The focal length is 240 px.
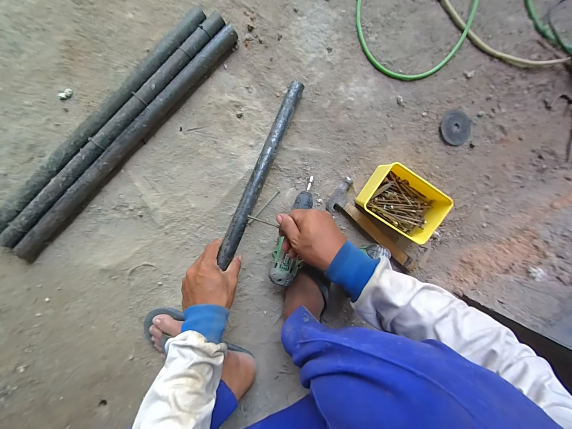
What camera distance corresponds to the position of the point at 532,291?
0.426 meters

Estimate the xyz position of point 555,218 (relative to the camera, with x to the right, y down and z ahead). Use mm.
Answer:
(573, 9, 519)

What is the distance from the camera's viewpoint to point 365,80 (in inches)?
20.56

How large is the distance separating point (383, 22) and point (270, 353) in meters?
0.772

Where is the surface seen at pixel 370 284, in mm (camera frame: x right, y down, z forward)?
(107, 89, 311)

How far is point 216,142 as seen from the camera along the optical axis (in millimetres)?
516

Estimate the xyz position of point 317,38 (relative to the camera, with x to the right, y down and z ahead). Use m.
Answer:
(0.065, -0.368, 0.510)

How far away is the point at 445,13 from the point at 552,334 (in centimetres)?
63.2

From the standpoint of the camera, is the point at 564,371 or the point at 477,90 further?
the point at 477,90

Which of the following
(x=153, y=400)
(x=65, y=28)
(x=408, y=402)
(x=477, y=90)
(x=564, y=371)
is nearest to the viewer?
(x=408, y=402)

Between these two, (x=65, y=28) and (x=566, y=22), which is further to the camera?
(x=566, y=22)

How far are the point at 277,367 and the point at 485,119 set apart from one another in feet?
2.427

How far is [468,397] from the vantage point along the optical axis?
161 millimetres

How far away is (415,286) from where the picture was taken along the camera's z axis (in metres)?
0.320

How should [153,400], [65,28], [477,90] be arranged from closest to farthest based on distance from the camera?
[153,400], [65,28], [477,90]

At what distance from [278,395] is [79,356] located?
43.5 cm

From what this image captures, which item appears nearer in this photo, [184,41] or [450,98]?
[184,41]

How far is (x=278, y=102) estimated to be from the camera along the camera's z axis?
1.695 ft

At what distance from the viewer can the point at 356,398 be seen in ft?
0.711

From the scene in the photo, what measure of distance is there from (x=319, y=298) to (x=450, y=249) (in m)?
0.336

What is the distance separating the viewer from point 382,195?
51.6 cm

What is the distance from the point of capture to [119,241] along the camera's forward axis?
506 mm

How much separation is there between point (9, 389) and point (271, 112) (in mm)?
779
